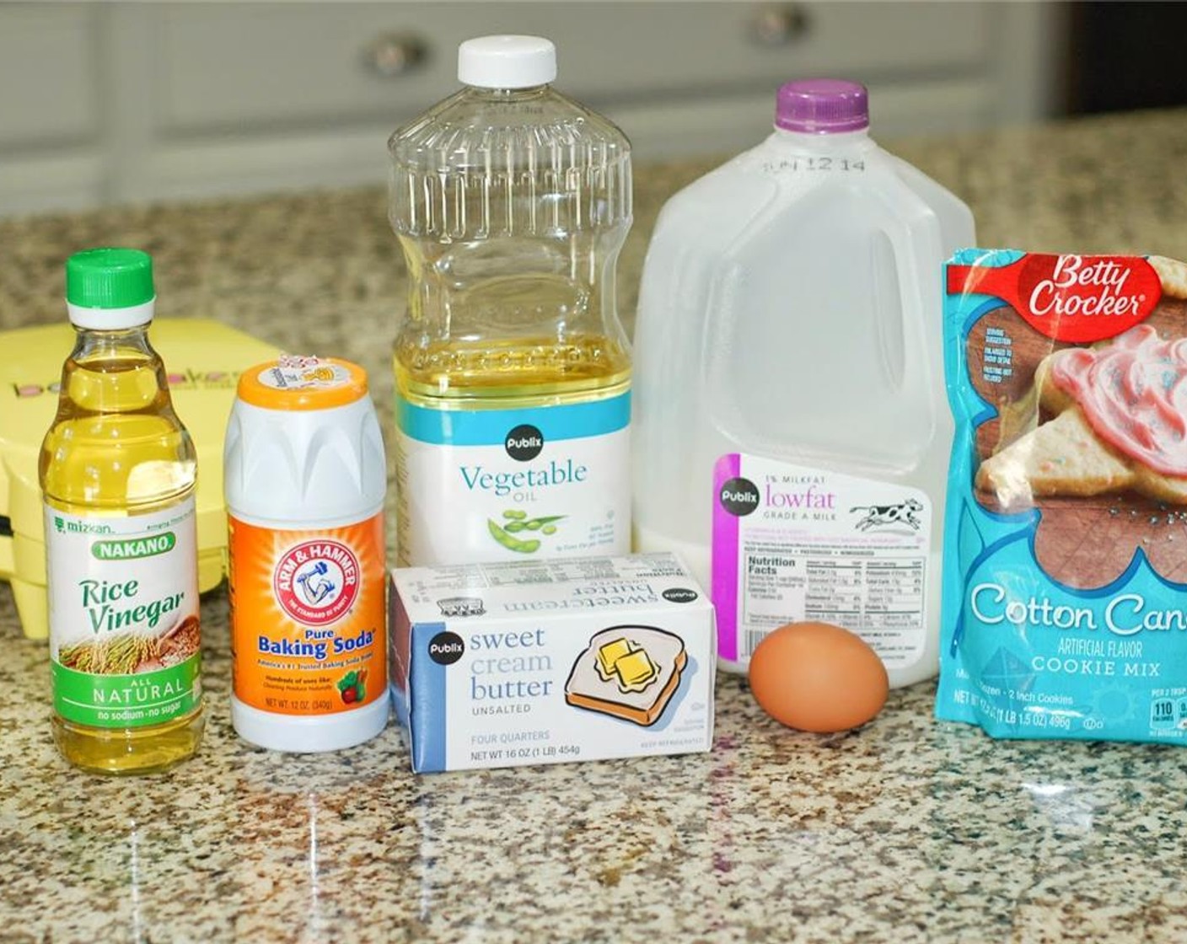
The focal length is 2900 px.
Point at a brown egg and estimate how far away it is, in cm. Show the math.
Location: (818, 677)
Edges: (750, 662), (886, 693)
Size in pixels = √((886 − 750)² + (693 − 662)²) = 139 px
Physical size ≈ 5.6 cm
Depth = focal length × physical size / size in pixels = 2900 × 5.6 / 139 = 116.8 cm
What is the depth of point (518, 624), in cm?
113.7
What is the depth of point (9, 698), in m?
1.21
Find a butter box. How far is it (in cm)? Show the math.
Location: (550, 661)
Edges: (390, 667), (716, 658)
Size in pixels = √((716 − 390)² + (667 − 658)²) = 326 px
Physical size ≈ 12.9 cm
Depth = focal length × physical size / size in pixels = 2900 × 12.9 / 326 = 114.8 cm
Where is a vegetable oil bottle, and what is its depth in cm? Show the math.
Location: (509, 317)
Edges: (509, 35), (512, 560)
Size in pixels = √((512 − 509)² + (560 − 35)²) = 525 px
Physical size ≈ 22.9 cm
Depth = focal length × physical size / size in pixels = 2900 × 22.9 / 525 = 126.5 cm
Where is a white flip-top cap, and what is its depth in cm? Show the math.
Location: (506, 61)
Edges: (457, 63), (555, 61)
Size in pixels = √((555 − 457)² + (63 − 61)²) = 98 px
Physical size ≈ 4.0 cm
Depth = focal length × physical size / size in pixels = 2900 × 4.0 / 98 = 118.4 cm
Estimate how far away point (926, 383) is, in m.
1.22
